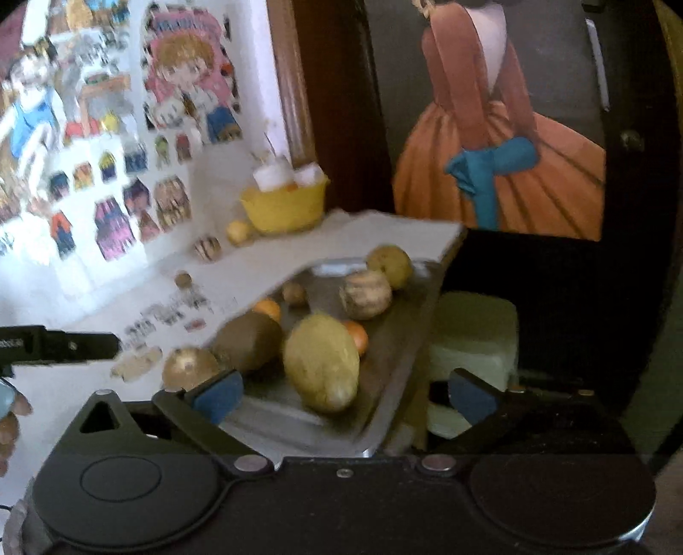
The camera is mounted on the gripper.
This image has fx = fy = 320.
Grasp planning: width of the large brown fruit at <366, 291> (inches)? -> 1.9 in
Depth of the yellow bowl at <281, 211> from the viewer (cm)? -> 61.2 cm
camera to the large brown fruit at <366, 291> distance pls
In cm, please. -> 29.5 cm
